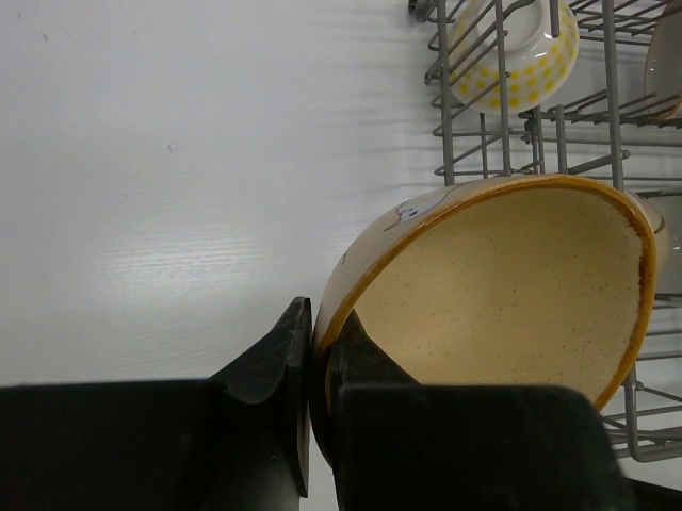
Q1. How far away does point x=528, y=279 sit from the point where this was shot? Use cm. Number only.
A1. 16

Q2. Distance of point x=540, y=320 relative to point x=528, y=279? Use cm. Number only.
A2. 2

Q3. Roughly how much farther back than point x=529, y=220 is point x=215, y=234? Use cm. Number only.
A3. 26

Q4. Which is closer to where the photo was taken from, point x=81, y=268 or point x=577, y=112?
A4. point x=81, y=268

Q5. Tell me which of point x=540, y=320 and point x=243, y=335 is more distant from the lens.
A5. point x=243, y=335

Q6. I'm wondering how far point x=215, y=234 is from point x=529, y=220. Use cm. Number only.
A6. 32

